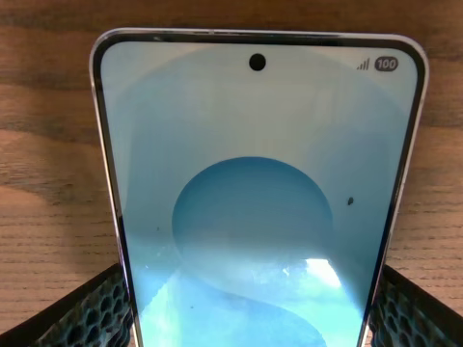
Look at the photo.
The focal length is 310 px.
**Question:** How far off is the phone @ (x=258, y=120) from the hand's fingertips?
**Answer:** 53 millimetres

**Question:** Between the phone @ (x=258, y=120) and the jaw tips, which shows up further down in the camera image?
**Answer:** the jaw tips

